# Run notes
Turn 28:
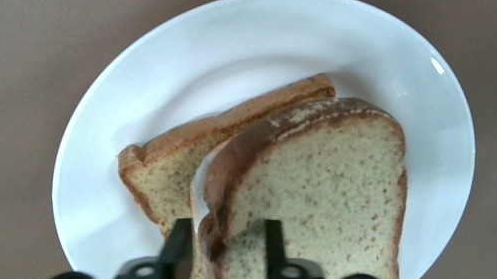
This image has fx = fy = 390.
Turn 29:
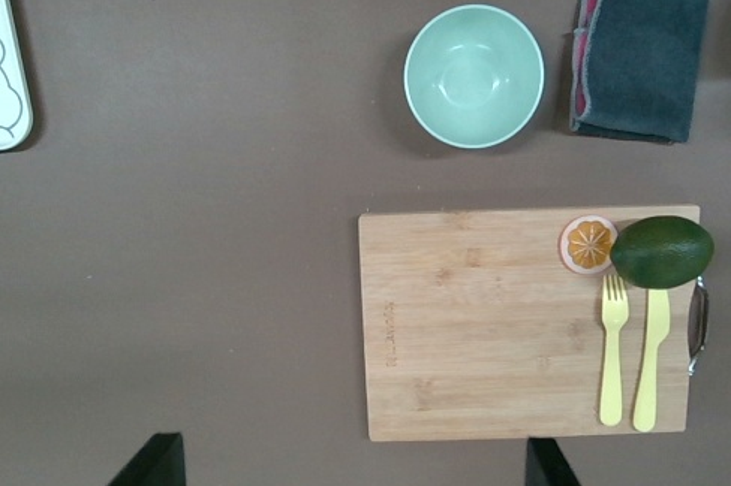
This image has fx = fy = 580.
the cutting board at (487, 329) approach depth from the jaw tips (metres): 0.41
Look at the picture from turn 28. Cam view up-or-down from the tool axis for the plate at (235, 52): up
